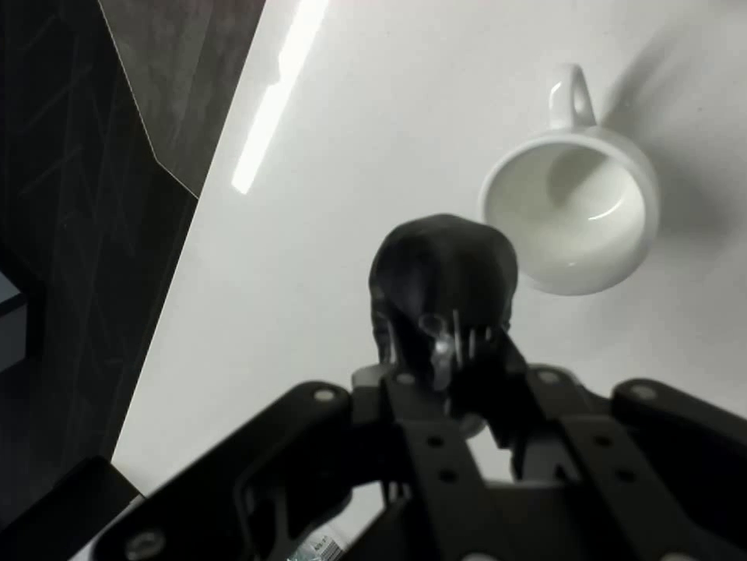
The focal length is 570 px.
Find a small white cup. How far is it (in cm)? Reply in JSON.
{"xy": [570, 213], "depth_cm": 24.2}
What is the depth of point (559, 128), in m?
0.198
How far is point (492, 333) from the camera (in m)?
0.148
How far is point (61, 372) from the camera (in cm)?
280.7
